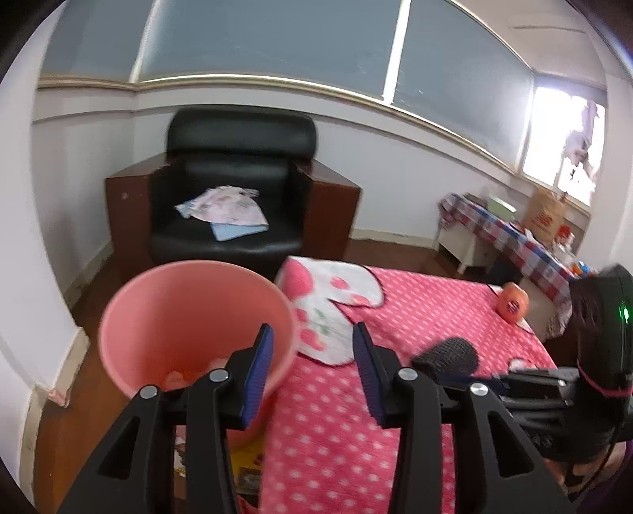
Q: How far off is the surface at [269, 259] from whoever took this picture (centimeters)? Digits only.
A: 79.1
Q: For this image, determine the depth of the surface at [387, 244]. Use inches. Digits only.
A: 71.6
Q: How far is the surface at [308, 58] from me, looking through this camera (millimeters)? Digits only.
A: 1011
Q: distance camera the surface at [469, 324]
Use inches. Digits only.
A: 14.1
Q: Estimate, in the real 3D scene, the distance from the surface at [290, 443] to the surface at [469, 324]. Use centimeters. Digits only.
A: 35.2
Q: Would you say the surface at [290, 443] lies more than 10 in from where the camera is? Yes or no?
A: No
